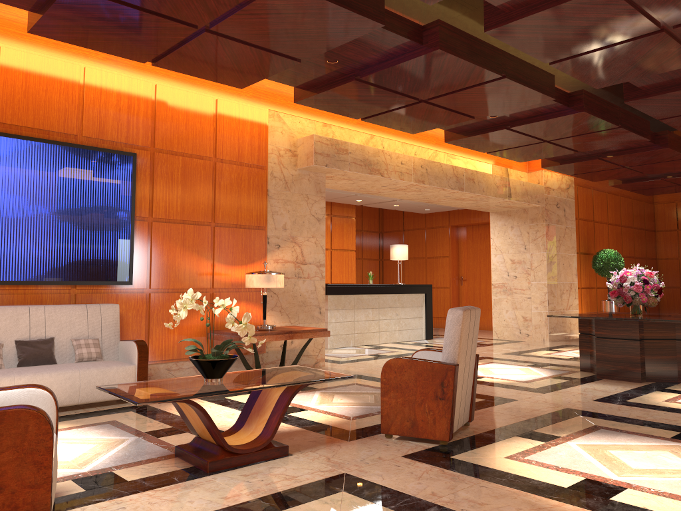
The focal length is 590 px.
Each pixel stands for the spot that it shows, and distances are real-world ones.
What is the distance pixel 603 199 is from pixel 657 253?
358 centimetres

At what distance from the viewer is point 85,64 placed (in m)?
6.29

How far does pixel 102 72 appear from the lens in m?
6.38

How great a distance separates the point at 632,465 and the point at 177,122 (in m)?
5.67

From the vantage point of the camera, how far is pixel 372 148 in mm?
8706

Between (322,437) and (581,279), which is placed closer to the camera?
(322,437)

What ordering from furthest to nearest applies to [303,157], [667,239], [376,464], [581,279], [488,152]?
[667,239]
[581,279]
[488,152]
[303,157]
[376,464]

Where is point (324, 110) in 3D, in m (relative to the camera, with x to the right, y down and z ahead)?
(-0.20, -1.50, 7.28)

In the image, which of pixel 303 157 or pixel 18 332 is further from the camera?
pixel 303 157

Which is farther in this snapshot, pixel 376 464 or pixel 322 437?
pixel 322 437

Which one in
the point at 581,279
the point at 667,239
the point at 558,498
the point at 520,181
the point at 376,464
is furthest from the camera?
the point at 667,239

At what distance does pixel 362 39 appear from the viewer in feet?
17.8

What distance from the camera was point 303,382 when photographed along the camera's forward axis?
153 inches

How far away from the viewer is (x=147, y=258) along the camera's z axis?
259 inches

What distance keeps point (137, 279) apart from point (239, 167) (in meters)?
1.92

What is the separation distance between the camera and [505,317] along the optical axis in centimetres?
1257

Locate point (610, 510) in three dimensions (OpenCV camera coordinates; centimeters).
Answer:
(136, 140, 296)

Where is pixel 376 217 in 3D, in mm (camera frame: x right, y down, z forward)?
(1055, -408, 17151)

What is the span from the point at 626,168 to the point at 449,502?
953 centimetres

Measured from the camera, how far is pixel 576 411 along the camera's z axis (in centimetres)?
529

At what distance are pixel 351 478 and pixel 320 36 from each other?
3568 millimetres

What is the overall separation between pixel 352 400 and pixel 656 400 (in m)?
2.99

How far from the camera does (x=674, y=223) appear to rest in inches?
652
